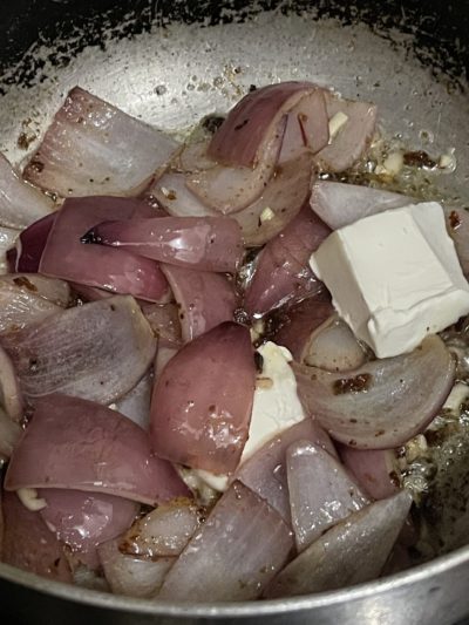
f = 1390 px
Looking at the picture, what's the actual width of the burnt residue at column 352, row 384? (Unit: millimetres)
Around 4 millimetres, I'd say.

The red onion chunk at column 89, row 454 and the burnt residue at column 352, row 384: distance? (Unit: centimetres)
8.1 centimetres or so.

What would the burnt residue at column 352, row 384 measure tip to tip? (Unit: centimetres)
Probably 1.2 centimetres.

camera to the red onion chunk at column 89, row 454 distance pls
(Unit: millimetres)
Around 385 millimetres.

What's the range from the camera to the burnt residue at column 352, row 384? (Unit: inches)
Its depth is about 16.2 inches.

